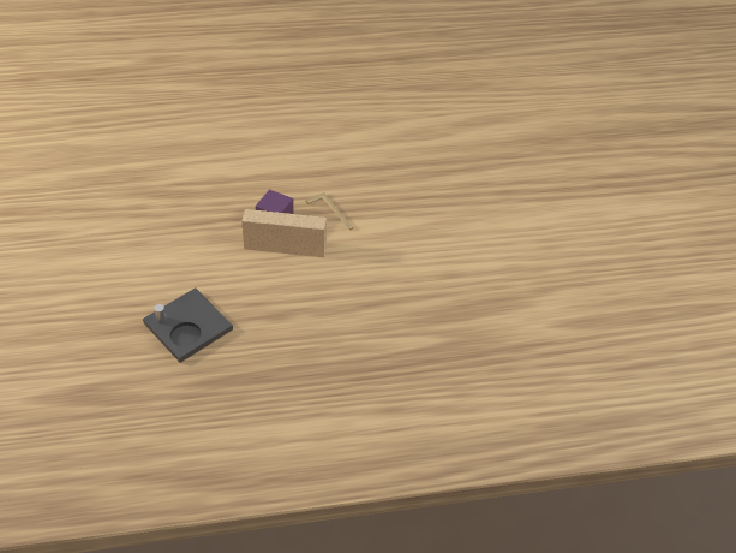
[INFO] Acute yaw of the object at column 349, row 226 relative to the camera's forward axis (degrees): 35 degrees
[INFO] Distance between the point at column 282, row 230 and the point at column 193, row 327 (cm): 16.6 centimeters
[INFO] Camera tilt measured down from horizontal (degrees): 48 degrees
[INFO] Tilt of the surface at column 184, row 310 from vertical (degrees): 90 degrees
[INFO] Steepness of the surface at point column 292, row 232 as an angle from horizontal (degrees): 89 degrees
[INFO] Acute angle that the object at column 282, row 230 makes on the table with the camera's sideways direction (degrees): 6 degrees
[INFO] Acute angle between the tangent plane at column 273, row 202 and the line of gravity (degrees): 90 degrees
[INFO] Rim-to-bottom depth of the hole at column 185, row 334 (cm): 0.6 centimeters
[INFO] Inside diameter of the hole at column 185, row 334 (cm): 3.7 centimeters
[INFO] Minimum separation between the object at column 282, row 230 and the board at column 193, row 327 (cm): 9.1 centimeters
